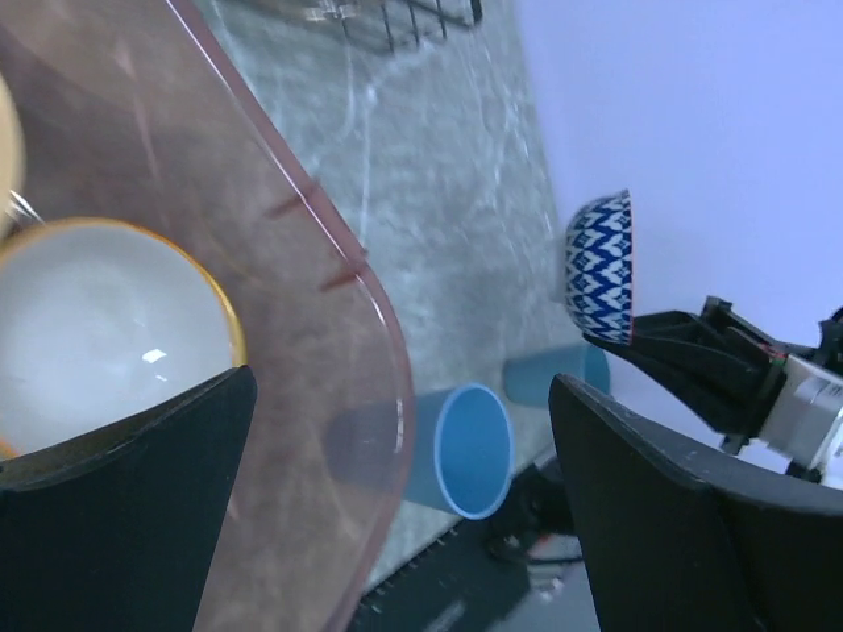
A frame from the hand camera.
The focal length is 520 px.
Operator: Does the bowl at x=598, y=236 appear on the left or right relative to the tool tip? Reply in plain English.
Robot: The lateral correction needed for the bowl at x=598, y=236 is to the right.
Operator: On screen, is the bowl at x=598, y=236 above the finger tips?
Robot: Yes.
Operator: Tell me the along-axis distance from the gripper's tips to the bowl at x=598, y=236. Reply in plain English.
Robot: The forward distance from the fingertips along the gripper's pointing direction to the bowl at x=598, y=236 is 19.1 cm.
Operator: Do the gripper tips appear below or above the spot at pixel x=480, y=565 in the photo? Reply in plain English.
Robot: In the photo, the gripper tips are above the spot at pixel x=480, y=565.
